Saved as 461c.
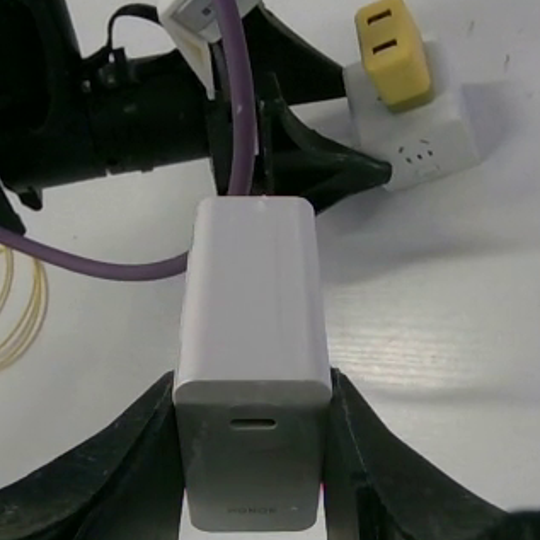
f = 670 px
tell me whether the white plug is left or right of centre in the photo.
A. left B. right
B
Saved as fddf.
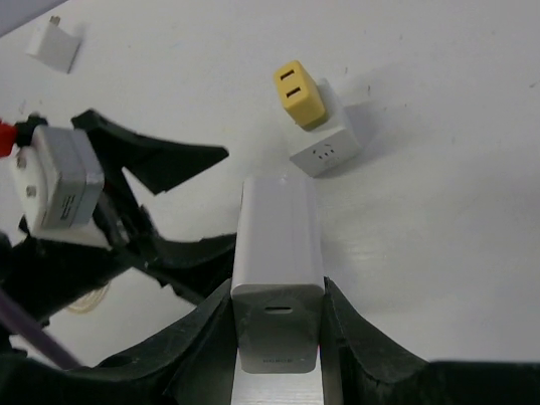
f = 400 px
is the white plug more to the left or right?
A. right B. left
B
